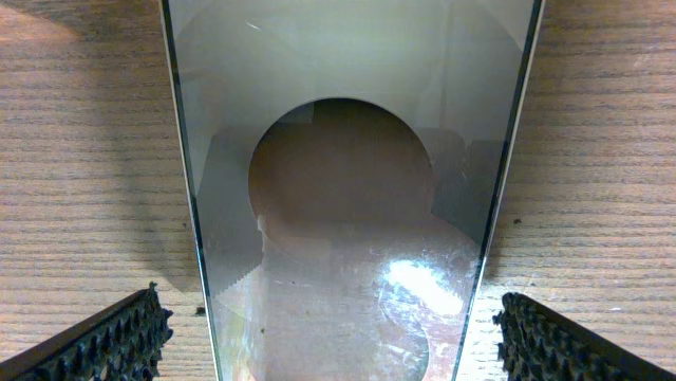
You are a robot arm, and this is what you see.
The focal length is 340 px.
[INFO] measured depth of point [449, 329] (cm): 10.7
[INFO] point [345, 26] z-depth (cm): 7.7
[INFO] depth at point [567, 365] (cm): 6.9
